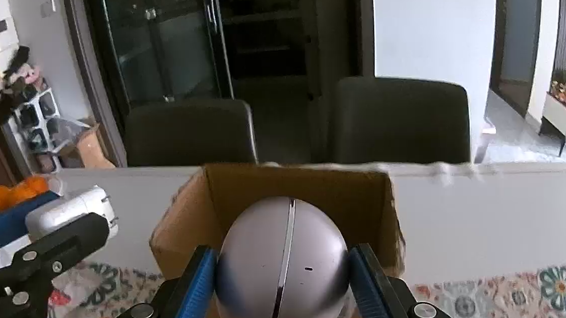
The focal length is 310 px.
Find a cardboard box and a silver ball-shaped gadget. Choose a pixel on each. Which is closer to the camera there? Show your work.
Cardboard box: pixel (354, 198), depth ≈ 36.5 cm
Silver ball-shaped gadget: pixel (281, 271), depth ≈ 10.5 cm
Compare the depths: 10.5 < 36.5
Closer to the camera: silver ball-shaped gadget
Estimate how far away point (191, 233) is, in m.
0.363
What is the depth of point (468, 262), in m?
0.386
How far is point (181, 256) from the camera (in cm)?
27.1
